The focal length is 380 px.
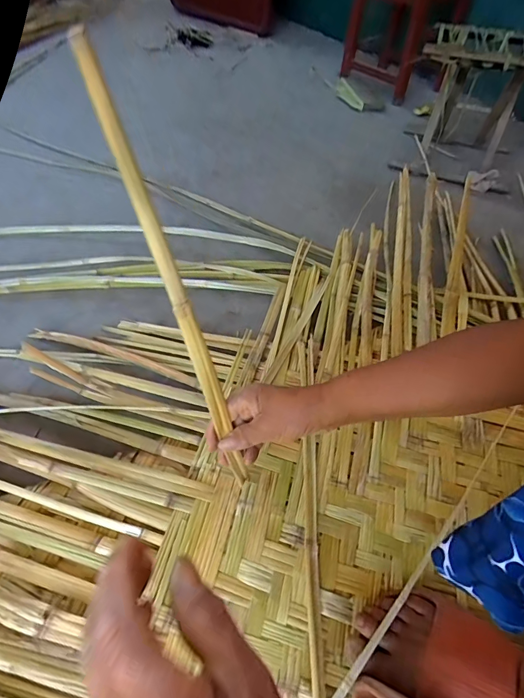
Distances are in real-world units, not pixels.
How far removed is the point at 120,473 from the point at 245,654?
1.076 feet

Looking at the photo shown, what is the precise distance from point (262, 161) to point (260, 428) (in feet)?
3.301

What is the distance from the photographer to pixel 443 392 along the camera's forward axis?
34.0 centimetres

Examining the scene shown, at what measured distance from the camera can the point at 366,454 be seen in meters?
0.505

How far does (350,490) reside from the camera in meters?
0.472

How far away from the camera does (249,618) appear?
0.391m

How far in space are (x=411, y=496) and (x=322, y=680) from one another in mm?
219

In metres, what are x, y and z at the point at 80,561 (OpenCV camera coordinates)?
(-0.193, 0.226, 0.408)

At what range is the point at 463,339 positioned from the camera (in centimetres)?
34.3

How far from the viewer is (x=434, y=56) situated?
878 mm

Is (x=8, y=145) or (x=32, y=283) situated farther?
(x=8, y=145)

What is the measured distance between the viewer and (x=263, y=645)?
1.257ft

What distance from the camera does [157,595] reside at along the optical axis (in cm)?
38.9

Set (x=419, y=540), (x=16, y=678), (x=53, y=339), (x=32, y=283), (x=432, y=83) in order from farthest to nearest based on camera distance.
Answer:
(x=432, y=83) > (x=32, y=283) > (x=53, y=339) > (x=419, y=540) > (x=16, y=678)

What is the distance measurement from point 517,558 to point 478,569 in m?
0.031

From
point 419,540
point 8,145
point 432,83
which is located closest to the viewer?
point 419,540

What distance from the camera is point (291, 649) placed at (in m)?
0.384

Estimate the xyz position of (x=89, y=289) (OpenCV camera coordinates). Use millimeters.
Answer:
(-322, -112, 713)

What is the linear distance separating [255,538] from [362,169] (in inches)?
43.39

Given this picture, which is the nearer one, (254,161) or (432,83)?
(254,161)

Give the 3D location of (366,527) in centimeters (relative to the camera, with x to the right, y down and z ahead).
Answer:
(12.4, 21.1, 45.3)

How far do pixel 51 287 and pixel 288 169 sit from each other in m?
0.762

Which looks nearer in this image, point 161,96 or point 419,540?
point 419,540
